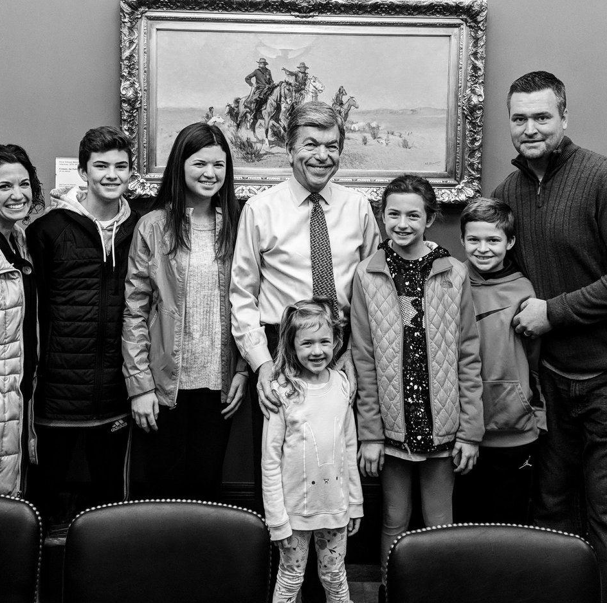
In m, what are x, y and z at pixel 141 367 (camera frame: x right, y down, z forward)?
(-0.53, 0.21, 2.64)

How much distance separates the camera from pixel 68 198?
2718mm

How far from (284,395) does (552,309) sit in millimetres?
896

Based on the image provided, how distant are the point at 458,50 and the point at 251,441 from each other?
6.21ft

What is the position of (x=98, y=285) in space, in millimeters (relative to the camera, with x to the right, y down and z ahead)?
(-674, -53, 2673)

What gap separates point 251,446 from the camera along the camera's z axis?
11.8 feet

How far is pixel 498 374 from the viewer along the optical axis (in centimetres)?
271

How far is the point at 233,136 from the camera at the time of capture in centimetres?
346

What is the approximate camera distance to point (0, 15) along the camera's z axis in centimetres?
336

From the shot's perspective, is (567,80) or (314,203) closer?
(314,203)

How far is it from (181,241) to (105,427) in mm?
684

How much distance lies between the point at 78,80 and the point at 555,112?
1938 mm

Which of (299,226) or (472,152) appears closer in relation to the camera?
(299,226)

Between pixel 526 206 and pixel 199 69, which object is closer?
pixel 526 206

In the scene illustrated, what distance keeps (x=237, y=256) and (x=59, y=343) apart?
65 centimetres

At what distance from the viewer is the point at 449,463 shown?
265 cm

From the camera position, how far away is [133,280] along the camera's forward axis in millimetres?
2682

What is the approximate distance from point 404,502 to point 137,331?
40.6 inches

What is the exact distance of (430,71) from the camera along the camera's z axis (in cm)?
349

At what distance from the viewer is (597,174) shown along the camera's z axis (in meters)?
2.63

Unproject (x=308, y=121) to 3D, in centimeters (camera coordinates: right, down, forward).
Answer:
(1, -56, 258)
